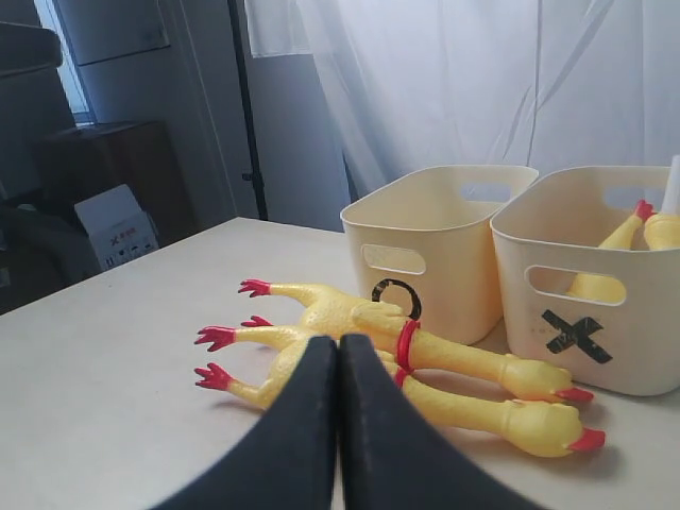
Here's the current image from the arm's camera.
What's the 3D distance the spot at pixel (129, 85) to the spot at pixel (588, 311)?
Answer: 221.7 cm
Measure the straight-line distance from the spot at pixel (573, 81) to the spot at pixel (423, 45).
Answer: 27.6 cm
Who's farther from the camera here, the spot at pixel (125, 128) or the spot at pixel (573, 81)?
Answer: The spot at pixel (125, 128)
